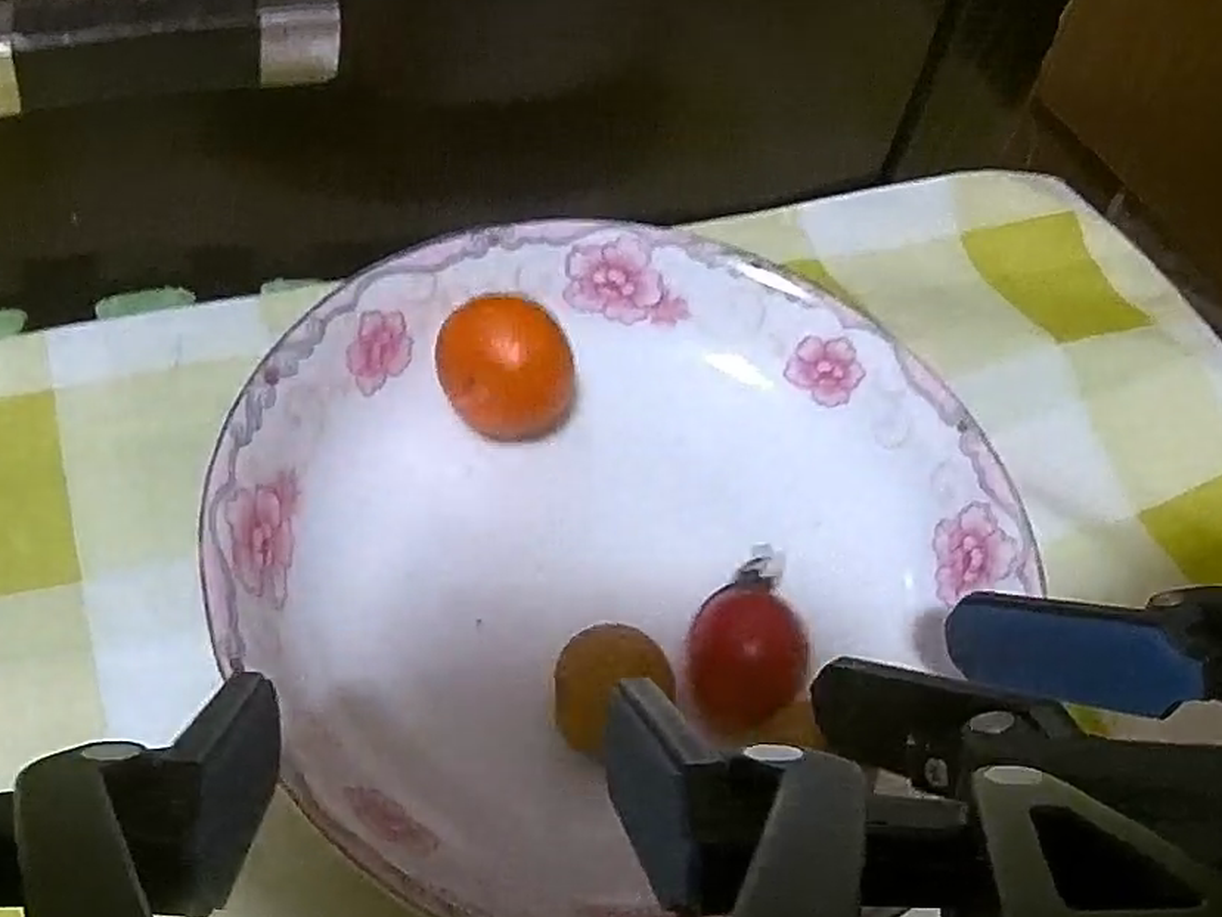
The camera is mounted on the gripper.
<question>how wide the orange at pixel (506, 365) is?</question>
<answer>32 mm</answer>
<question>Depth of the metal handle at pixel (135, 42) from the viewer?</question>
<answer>217 mm</answer>
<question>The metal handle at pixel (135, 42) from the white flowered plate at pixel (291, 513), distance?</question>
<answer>107 mm</answer>
